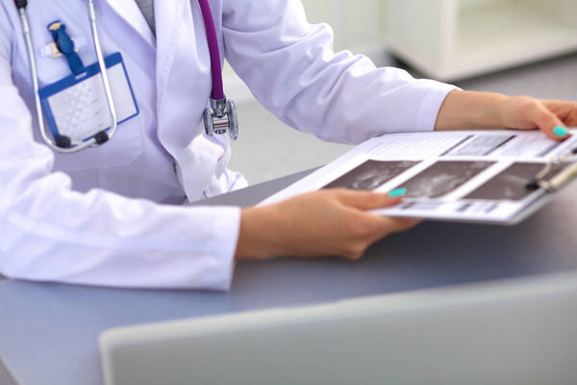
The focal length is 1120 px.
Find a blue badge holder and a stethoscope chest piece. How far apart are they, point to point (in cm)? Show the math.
Blue badge holder: pixel (88, 100), depth ≈ 115.2 cm
Stethoscope chest piece: pixel (221, 118), depth ≈ 123.4 cm
Offset in the image plane ≈ 13.3 cm
Depth offset = 123.4 - 115.2 = 8.2 cm
Total distance = √(offset in the image plane² + depth offset²) = √(13.3² + 8.2²) = 15.6 cm
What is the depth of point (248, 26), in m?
1.27
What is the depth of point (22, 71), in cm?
113.0
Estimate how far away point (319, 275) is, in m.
0.97
